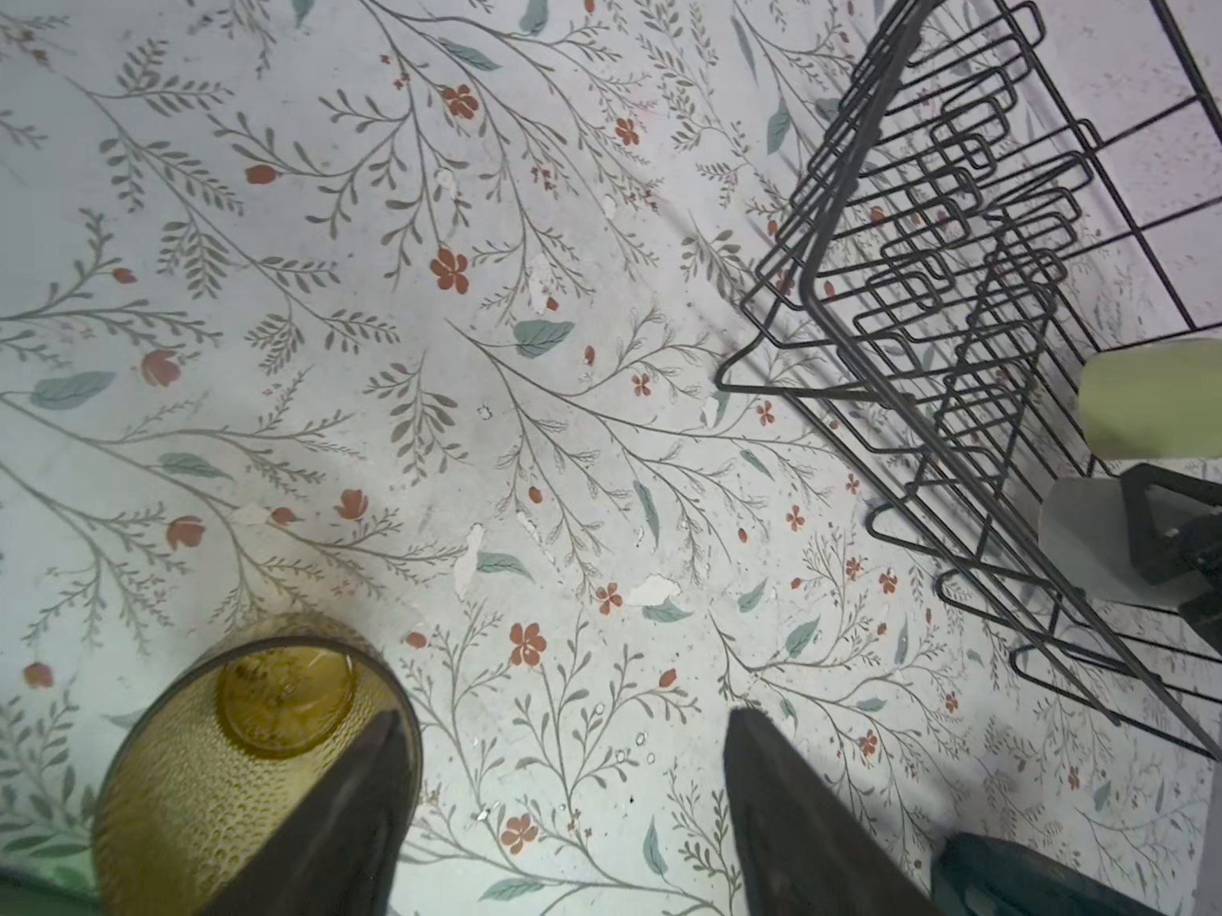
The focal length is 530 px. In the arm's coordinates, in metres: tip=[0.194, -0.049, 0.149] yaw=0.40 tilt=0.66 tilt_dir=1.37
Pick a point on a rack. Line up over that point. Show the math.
Rack: pixel (911, 362)
Spot straight below the gripper: (427, 584)
Offset right in the image ≈ 0.325 m
Offset up in the image ≈ 0.114 m
Image right, in the arm's axes = (cos(yaw), sin(yaw)) = (cos(0.40), sin(0.40)) = (0.921, 0.389)
Image up, in the arm's axes = (-sin(yaw), cos(yaw)) = (-0.389, 0.921)
Move = offset right · image right + offset up · image up = 0.325 · (0.921, 0.389) + 0.114 · (-0.389, 0.921) = (0.255, 0.231) m
Goal = tip + move = (0.194, -0.049) + (0.255, 0.231) = (0.449, 0.182) m
Distance to move = √(0.255² + 0.231²) = 0.344 m
Lined up already (within 0.02 m)? 0.344 ≥ 0.02, so no
